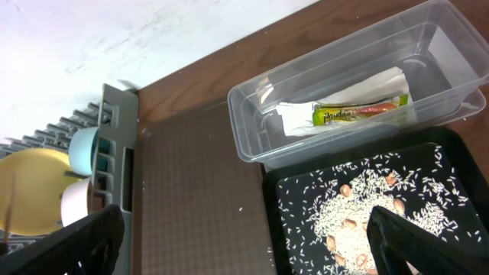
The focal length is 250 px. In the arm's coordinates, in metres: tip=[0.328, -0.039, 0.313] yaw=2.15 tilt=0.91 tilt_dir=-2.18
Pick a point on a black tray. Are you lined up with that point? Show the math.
Black tray: pixel (438, 136)
Going straight down, the gripper lands at: (337, 236)
Gap right in the picture ≈ 0.151 m
Gap up in the picture ≈ 0.126 m
Picture right, in the arm's axes = (cos(yaw), sin(yaw)) = (cos(2.15), sin(2.15)) = (-0.547, 0.837)
Picture up, in the arm's axes = (-sin(yaw), cos(yaw)) = (-0.837, -0.547)
Move = gap right × picture right + gap up × picture up = 0.151 × (-0.547, 0.837) + 0.126 × (-0.837, -0.547) = (-0.188, 0.057) m
Target = tip + move = (0.328, -0.039) + (-0.188, 0.057) = (0.140, 0.018) m
Distance to move = √((-0.188)² + 0.057²) = 0.196 m
Lined up (within 0.02 m)? 0.196 ≥ 0.02, so no
